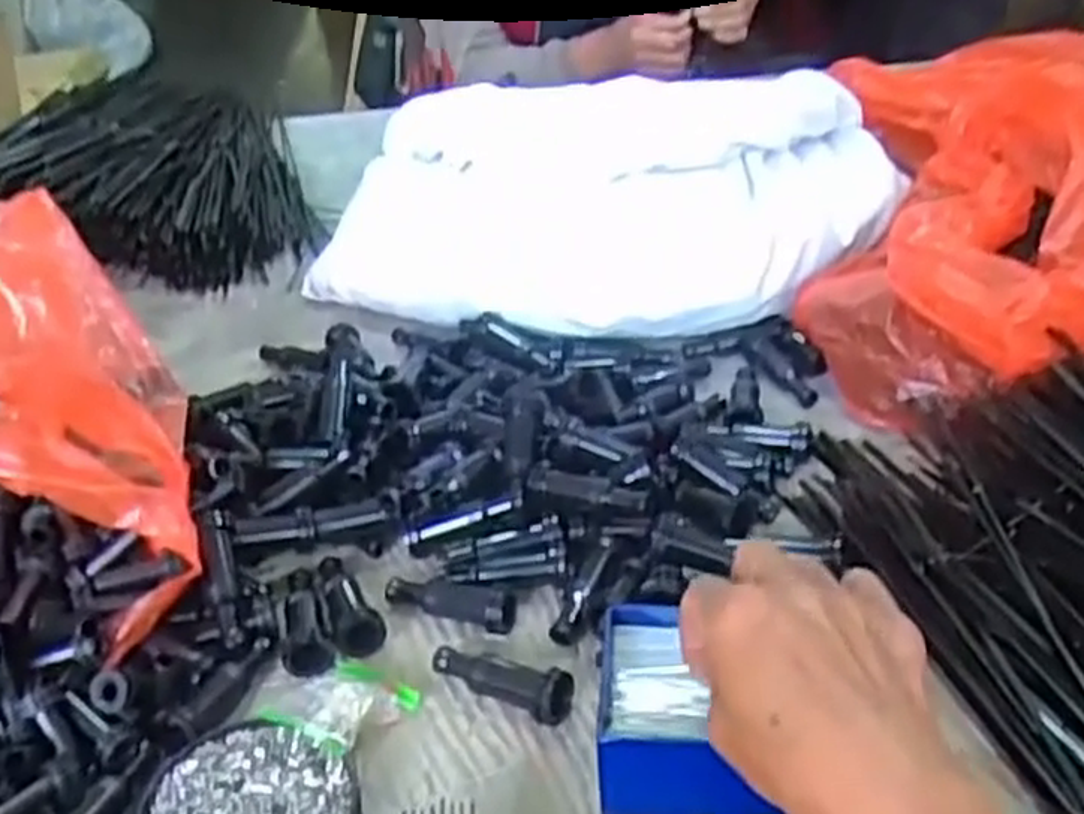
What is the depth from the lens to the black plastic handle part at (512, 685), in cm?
47.8
